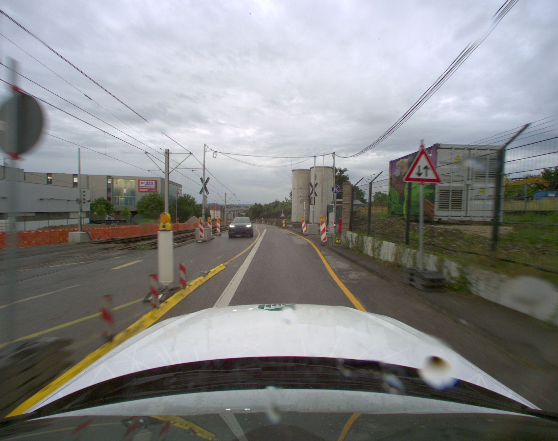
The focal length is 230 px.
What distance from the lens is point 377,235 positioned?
342 inches

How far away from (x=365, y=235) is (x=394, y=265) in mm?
2405

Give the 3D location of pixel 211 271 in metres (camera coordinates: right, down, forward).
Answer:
(-1.83, 1.36, 6.19)

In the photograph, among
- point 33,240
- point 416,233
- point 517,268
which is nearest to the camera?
point 517,268

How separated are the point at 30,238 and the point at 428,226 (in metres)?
22.0

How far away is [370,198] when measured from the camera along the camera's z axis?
9070mm

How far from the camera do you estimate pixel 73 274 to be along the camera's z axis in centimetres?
634

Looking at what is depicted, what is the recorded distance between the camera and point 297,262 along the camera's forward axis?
25.7ft

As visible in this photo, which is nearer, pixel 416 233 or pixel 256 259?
pixel 416 233

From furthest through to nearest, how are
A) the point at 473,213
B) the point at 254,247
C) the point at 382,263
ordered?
the point at 254,247
the point at 473,213
the point at 382,263

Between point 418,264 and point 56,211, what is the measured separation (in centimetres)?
5258

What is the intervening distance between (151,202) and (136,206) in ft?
17.9

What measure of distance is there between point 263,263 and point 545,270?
609 cm

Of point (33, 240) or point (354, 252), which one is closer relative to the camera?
point (354, 252)

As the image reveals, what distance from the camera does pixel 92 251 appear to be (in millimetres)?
10480

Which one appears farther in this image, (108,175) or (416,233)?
(108,175)

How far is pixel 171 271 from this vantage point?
182 inches

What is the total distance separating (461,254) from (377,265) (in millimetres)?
2113

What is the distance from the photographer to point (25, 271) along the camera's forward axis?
651 cm

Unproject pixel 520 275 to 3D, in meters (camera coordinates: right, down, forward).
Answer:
(3.72, 0.83, 3.64)

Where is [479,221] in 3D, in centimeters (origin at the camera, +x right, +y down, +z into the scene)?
(830, 4, 972)

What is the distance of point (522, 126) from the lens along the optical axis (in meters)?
4.02

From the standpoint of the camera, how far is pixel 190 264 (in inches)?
187
